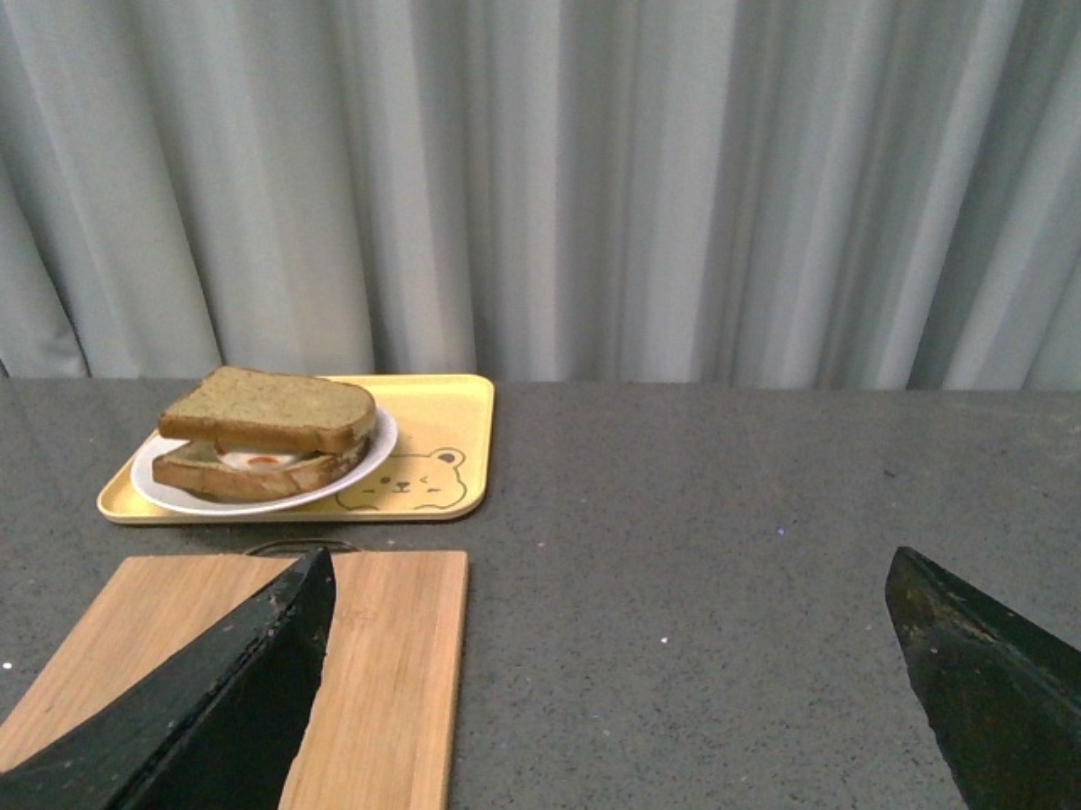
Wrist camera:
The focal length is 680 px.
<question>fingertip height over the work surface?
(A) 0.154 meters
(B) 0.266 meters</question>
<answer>B</answer>
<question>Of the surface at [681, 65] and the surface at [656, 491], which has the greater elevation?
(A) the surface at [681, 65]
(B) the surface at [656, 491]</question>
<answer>A</answer>
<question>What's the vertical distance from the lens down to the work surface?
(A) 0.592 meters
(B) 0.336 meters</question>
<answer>B</answer>
